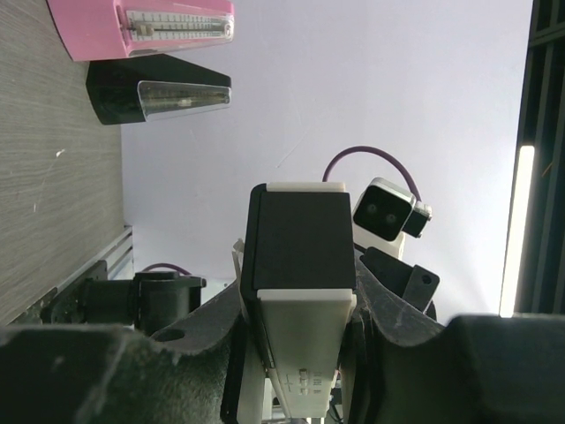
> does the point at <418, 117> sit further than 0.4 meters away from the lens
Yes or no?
yes
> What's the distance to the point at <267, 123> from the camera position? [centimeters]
82.0 centimeters
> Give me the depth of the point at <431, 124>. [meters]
0.870 meters
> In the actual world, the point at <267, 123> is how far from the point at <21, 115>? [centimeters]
49.8 centimeters
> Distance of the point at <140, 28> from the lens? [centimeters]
48.7 centimeters
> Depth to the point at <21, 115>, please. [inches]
15.1 inches
